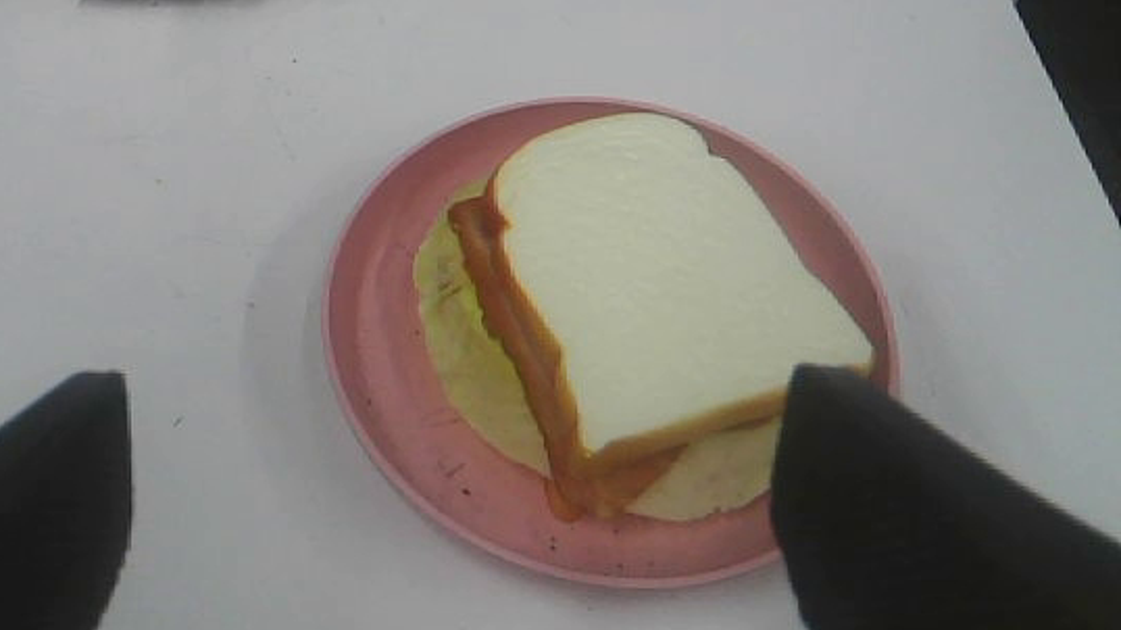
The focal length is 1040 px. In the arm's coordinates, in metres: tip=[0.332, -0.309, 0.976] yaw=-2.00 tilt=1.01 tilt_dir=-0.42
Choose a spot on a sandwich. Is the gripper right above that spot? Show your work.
Sandwich: at (653, 299)
Where the gripper would land: below the image
Error right in the image ≈ 0.073 m
Error up in the image ≈ 0.134 m
Image right, in the arm's axes = (cos(yaw), sin(yaw)) = (cos(-2.00), sin(-2.00)) = (-0.416, -0.909)
Image up, in the arm's axes = (-sin(yaw), cos(yaw)) = (0.909, -0.416)
Move = error right * image right + error up * image up = 0.073 * (-0.416, -0.909) + 0.134 * (0.909, -0.416) = (0.091, -0.122) m
New position = tip + move = (0.332, -0.309) + (0.091, -0.122) = (0.423, -0.431) m
Length of the move = sqrt(0.091^2 + (-0.122)^2) = 0.152 m
Lined up (within 0.02 m)? 0.152 >= 0.02, so no
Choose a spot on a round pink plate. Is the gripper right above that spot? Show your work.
Round pink plate: at (394, 403)
Where the gripper would land: below the image
Error right in the image ≈ -0.018 m
Error up in the image ≈ 0.117 m
Image right, in the arm's axes = (cos(yaw), sin(yaw)) = (cos(-2.00), sin(-2.00)) = (-0.416, -0.909)
Image up, in the arm's axes = (-sin(yaw), cos(yaw)) = (0.909, -0.416)
Move = error right * image right + error up * image up = -0.018 * (-0.416, -0.909) + 0.117 * (0.909, -0.416) = (0.114, -0.032) m
New position = tip + move = (0.332, -0.309) + (0.114, -0.032) = (0.446, -0.341) m
Length of the move = sqrt(0.114^2 + (-0.032)^2) = 0.118 m
Lined up (within 0.02 m)? 0.118 >= 0.02, so no
